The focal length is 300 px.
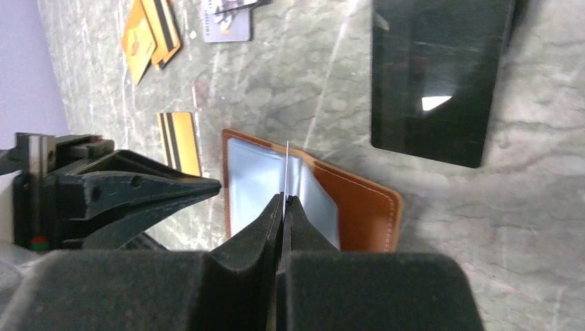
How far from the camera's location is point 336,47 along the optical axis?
0.531 feet

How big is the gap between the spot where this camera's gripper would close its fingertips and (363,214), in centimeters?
4.9

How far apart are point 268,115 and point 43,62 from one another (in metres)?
0.62

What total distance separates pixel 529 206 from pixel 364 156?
0.250ft

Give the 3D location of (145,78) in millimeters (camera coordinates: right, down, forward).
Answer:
(-166, -93, 324)

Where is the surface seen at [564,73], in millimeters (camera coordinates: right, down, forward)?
(94, -32, 104)

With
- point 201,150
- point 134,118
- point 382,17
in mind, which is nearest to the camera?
point 382,17

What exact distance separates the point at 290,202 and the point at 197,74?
0.17m

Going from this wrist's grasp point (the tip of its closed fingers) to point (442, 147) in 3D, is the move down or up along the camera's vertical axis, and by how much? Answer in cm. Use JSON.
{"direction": "up", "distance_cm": 2.6}

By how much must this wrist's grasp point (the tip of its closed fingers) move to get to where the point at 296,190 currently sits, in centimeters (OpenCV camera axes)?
(0.5, -0.1, 4.7)

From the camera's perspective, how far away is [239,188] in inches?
9.40

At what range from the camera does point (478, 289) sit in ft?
0.46

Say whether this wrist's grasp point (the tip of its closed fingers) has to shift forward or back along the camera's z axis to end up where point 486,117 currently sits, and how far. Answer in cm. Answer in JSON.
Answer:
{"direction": "back", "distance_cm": 2.9}

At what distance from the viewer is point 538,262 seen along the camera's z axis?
12.3 centimetres

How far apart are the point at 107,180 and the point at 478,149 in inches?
7.08

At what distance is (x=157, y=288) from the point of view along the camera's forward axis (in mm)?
31

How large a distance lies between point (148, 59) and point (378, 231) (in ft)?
0.90

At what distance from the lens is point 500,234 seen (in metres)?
0.13

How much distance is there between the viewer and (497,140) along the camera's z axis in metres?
0.12

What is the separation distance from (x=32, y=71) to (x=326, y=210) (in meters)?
0.69

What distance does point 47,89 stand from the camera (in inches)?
23.22

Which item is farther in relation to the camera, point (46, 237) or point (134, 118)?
point (134, 118)

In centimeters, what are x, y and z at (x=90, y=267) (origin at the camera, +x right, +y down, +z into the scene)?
(-2.2, 1.1, 3.2)

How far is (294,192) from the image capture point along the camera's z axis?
0.648 feet

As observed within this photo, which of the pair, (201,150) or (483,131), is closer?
(483,131)

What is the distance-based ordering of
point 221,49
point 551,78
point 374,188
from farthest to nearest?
point 221,49, point 374,188, point 551,78
